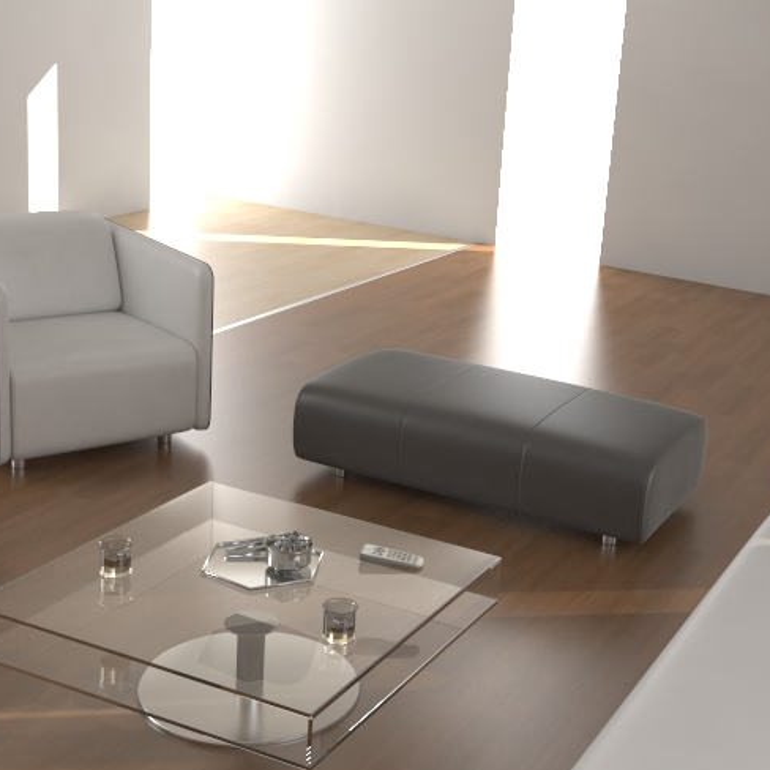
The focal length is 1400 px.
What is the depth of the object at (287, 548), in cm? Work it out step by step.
Edges: (268, 550), (313, 550)
Real size ≈ 11.0 cm
Size in the image = 313 − 268 = 45 px
Distance = focal length × real size / size in the image = 1400 × 11.0 / 45 = 342.2 cm
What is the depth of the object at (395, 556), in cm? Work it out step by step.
Edges: (360, 550), (423, 564)
Real size ≈ 16.3 cm
Size in the image = √((423 − 360)² + (564 − 550)²) = 65 px
Distance = focal length × real size / size in the image = 1400 × 16.3 / 65 = 351.1 cm
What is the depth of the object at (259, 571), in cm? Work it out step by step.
Edges: (206, 558), (316, 574)
Real size ≈ 27.4 cm
Size in the image = √((316 − 206)² + (574 − 558)²) = 111 px
Distance = focal length × real size / size in the image = 1400 × 27.4 / 111 = 345.6 cm
